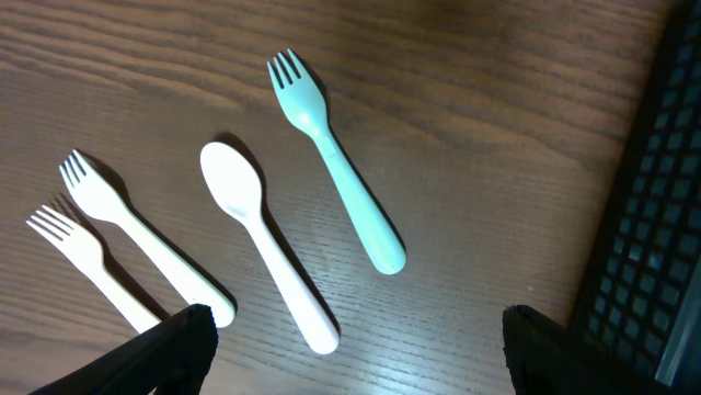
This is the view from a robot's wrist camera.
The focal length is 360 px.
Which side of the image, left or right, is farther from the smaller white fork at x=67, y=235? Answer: right
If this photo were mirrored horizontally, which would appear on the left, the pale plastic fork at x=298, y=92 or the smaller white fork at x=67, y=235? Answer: the pale plastic fork
